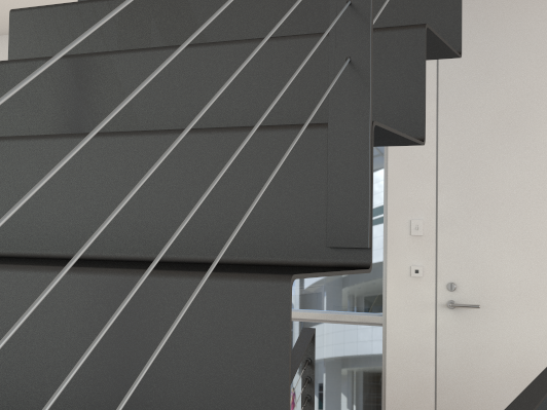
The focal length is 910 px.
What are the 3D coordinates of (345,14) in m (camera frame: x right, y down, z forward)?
(0.08, -0.22, 1.04)

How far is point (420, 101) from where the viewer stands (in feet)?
4.13

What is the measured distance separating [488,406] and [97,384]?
3487 millimetres

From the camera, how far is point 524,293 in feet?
13.3

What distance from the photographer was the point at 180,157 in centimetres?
112

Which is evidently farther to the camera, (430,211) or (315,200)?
(430,211)

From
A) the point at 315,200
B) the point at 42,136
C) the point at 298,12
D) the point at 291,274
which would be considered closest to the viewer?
the point at 291,274

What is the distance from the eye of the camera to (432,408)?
13.8 feet

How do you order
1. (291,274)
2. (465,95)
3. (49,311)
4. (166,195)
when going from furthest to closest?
(465,95), (166,195), (49,311), (291,274)

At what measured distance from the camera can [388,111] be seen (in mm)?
1277

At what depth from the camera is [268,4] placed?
63.9 inches

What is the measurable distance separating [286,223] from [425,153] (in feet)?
10.7

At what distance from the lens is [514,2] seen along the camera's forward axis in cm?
412

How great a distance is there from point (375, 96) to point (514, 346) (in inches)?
119

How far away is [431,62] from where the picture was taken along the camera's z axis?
4.26 metres

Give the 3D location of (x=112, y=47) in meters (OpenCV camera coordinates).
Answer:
(-0.31, -0.30, 1.75)

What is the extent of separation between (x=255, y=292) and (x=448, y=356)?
3508 mm

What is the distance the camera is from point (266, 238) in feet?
3.51

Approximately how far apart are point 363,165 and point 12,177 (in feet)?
1.62

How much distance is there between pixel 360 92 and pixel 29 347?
45 centimetres

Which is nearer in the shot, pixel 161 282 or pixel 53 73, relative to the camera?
pixel 161 282

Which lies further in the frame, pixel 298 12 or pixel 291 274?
pixel 298 12

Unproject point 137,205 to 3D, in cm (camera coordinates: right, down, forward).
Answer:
(-17, 0, 114)
